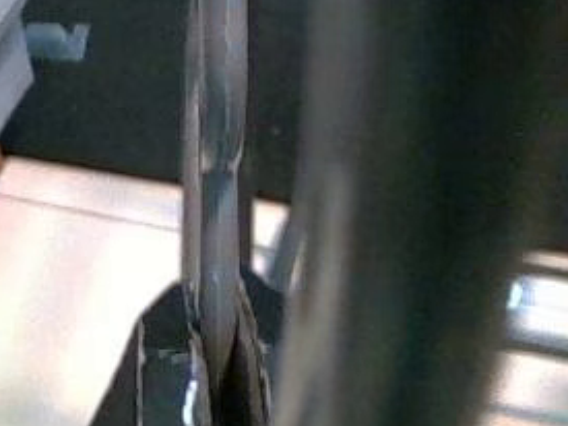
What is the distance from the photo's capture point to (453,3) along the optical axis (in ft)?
0.234

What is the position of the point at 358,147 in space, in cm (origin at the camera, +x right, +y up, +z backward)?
(0.6, 0.6, -7.7)

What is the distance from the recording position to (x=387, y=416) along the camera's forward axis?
0.268 feet

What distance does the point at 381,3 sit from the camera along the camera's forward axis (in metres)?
0.073

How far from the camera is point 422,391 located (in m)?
0.080

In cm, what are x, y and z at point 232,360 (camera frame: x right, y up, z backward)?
(-0.6, -1.5, -9.0)

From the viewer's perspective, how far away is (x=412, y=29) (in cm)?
7.3

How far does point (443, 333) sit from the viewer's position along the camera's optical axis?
7.8cm

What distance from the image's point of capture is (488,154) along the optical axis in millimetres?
75

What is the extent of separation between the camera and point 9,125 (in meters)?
1.174

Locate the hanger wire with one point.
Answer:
(213, 50)
